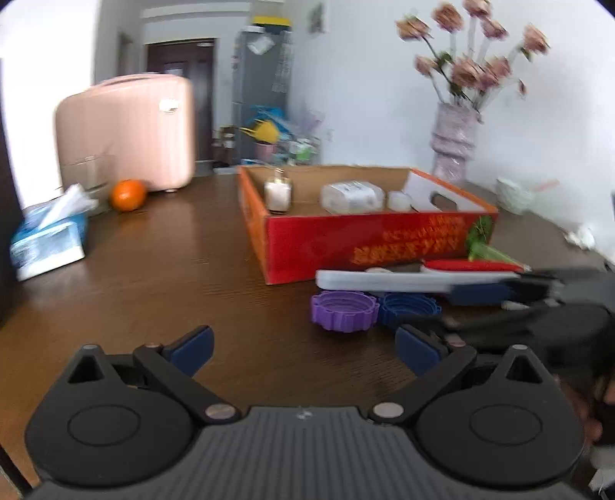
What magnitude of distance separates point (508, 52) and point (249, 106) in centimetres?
264.8

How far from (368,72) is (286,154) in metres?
0.977

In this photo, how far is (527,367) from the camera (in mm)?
68

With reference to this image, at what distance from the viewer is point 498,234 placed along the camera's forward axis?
446mm

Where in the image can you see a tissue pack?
(48,246)

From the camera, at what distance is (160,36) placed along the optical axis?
3.045 metres

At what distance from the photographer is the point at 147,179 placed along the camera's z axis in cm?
47.9

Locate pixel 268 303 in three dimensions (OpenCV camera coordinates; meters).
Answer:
(-0.033, 0.041, 0.252)

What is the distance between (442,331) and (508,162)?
84.1 cm

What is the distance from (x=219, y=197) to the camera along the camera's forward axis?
49.1cm

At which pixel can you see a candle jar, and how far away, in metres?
(278, 194), 0.413 metres

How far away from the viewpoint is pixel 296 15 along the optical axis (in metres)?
2.165

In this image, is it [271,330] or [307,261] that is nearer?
[271,330]

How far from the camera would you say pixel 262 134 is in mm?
2544

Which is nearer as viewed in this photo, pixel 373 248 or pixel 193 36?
pixel 373 248

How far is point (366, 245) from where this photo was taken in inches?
11.17

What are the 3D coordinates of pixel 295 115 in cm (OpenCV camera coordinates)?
(-10.5, -140.0, 259.9)

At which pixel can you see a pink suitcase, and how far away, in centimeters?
(125, 133), 41.6 centimeters

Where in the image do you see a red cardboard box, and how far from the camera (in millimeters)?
(369, 239), 280 millimeters

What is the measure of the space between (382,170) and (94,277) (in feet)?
1.583

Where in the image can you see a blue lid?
(409,308)

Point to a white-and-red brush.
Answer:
(384, 279)

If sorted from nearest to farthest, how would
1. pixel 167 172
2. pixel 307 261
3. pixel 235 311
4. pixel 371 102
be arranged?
1. pixel 235 311
2. pixel 307 261
3. pixel 167 172
4. pixel 371 102
